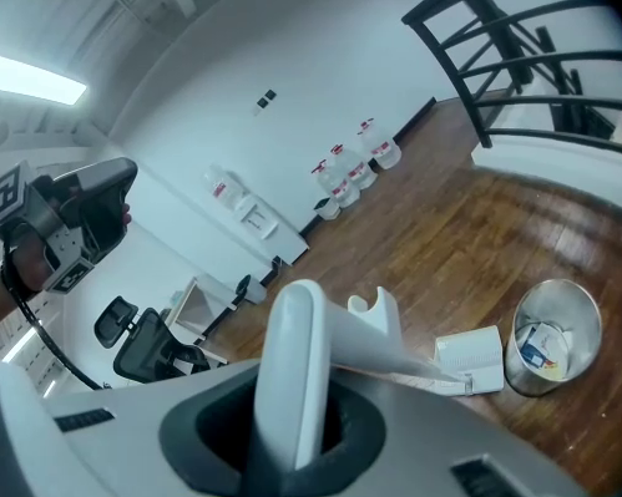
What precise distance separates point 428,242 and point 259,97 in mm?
1971

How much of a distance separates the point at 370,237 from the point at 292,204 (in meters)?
1.016

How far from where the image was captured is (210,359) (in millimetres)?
1493

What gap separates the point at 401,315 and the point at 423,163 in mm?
1346

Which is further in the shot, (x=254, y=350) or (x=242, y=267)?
(x=242, y=267)

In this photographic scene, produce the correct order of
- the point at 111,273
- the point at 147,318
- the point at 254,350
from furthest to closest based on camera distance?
the point at 111,273 → the point at 254,350 → the point at 147,318

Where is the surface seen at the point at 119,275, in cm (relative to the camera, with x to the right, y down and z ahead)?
(-266.5, 34.8, 178.8)

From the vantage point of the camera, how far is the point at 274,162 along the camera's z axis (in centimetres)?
187.7

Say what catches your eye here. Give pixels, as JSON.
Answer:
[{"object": "trash can", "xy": [532, 379]}]

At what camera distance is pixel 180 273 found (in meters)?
2.059

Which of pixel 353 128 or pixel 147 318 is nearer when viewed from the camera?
pixel 147 318

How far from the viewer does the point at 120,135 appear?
48.85 inches

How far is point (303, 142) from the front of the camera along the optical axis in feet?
6.157

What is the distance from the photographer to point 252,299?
1966 mm

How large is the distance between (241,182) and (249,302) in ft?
4.708

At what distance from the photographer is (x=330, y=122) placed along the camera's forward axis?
1.864 metres

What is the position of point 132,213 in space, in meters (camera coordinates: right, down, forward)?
(-1.922, -0.428, 1.492)

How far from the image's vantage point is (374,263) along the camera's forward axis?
1.240 meters
